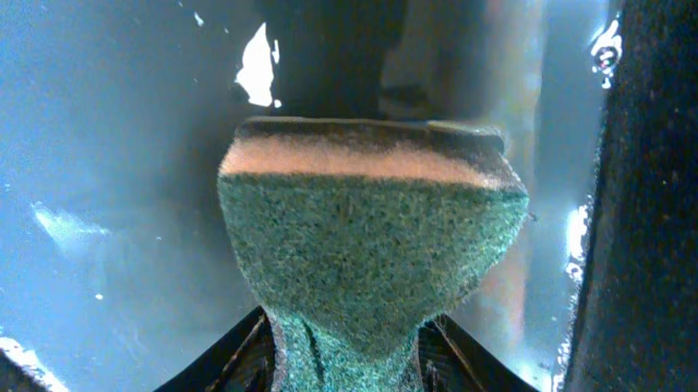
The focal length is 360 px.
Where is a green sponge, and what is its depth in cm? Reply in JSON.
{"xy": [374, 206], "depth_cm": 5.9}
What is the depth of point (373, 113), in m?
0.078
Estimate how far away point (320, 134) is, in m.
0.067
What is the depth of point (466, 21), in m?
0.070
